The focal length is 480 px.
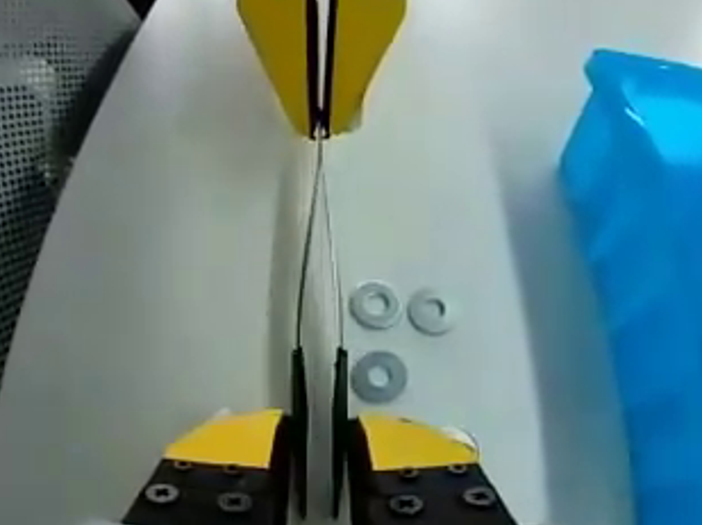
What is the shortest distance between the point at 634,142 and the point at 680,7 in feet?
0.972

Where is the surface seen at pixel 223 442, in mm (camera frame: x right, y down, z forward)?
(-25, 37, 91)

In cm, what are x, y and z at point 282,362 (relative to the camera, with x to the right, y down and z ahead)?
(-2.0, 3.0, 13.8)

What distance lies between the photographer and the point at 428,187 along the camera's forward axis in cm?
17.4

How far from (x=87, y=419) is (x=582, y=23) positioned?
1.047 feet

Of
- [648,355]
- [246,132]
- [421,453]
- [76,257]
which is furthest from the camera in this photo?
[246,132]

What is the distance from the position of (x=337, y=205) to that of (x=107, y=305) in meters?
0.085

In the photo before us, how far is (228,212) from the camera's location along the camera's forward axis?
6.40 inches

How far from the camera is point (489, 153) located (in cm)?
18.5

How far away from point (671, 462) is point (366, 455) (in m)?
0.088

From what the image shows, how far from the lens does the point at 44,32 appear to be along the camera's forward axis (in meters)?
0.172

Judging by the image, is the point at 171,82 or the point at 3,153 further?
the point at 171,82

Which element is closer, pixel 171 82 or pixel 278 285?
pixel 278 285

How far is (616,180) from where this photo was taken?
0.455 ft

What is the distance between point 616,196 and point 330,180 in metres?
0.101

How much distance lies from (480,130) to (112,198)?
0.149 metres

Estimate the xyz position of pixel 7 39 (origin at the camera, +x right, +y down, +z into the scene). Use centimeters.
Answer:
(-15.1, -9.3, 15.5)

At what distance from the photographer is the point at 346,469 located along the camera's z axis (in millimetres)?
119

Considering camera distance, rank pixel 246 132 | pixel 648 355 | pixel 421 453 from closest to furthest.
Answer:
pixel 421 453 → pixel 648 355 → pixel 246 132

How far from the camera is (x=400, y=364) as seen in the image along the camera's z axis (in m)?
0.139

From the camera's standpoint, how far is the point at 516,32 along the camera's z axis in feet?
0.762

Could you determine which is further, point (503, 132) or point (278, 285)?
point (503, 132)

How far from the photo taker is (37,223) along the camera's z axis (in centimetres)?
17.8
